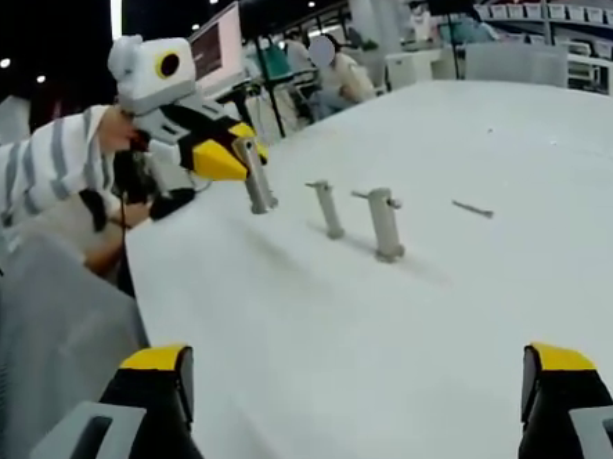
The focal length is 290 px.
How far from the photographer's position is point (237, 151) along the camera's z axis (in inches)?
8.82

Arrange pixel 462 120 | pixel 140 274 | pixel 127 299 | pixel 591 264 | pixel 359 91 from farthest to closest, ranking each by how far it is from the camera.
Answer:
pixel 359 91, pixel 462 120, pixel 140 274, pixel 127 299, pixel 591 264

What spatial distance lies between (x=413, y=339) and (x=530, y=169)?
28.9 centimetres

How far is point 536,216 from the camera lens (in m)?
0.226

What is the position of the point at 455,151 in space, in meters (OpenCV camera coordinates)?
(0.226, -0.121, 0.397)

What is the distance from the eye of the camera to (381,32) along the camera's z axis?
15.024ft

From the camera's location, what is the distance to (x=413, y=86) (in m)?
0.952

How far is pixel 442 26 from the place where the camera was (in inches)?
114.22

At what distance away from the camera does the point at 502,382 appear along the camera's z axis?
0.421 feet

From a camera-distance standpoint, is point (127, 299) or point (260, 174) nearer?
point (260, 174)

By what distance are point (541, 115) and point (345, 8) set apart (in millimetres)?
5952

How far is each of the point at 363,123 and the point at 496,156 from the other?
14.48 inches

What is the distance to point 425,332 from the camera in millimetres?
181

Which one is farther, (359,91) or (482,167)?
(359,91)

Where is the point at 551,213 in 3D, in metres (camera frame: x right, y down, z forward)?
(0.244, -0.014, 0.220)

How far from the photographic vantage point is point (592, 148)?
0.280m

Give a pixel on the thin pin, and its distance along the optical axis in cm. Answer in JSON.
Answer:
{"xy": [328, 210], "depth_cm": 29.1}

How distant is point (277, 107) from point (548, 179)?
208.1 centimetres
